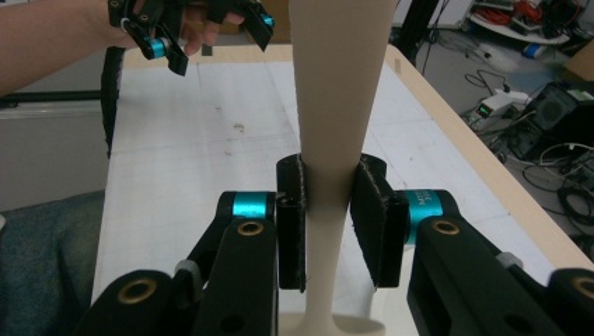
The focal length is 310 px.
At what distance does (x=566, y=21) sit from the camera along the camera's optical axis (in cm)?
261.7

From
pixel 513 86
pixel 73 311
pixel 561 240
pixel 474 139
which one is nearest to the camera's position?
pixel 73 311

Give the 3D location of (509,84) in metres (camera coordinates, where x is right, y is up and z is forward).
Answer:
(1.599, 0.624, 2.273)

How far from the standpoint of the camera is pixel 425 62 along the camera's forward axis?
7.443 ft

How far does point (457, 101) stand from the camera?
200.9 cm

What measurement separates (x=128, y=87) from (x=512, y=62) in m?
3.025

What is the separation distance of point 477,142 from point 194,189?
477 millimetres

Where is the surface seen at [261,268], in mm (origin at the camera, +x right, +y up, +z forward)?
(-7, -19, 57)

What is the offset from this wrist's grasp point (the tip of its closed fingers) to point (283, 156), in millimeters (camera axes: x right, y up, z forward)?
(-27, 23, 318)

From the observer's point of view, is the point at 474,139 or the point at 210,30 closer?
the point at 210,30

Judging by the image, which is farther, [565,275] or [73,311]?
[73,311]

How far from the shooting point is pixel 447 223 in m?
0.068

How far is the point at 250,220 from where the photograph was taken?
2.87 inches

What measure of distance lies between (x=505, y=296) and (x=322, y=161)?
5.3cm

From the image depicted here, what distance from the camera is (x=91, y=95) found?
1.370 m

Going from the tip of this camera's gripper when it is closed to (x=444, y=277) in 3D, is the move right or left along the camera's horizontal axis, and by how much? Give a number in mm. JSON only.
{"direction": "right", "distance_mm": 19}

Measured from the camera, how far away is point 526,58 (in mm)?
2650

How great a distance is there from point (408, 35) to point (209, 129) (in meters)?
1.381

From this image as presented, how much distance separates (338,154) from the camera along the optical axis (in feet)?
0.284

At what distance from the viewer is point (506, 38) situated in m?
2.882

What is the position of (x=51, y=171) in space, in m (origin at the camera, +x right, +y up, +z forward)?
(-0.897, -0.015, 1.104)

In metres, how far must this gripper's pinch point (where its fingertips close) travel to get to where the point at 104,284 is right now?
0.279

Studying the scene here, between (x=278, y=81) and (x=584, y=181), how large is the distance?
1807 mm

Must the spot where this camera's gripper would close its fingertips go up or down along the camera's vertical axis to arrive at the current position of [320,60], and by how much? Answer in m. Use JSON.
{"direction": "up", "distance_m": 0.030}

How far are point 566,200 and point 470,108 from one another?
74.4cm

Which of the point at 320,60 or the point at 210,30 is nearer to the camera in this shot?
the point at 320,60

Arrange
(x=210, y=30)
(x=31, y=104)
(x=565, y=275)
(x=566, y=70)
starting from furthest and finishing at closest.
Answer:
1. (x=566, y=70)
2. (x=31, y=104)
3. (x=210, y=30)
4. (x=565, y=275)
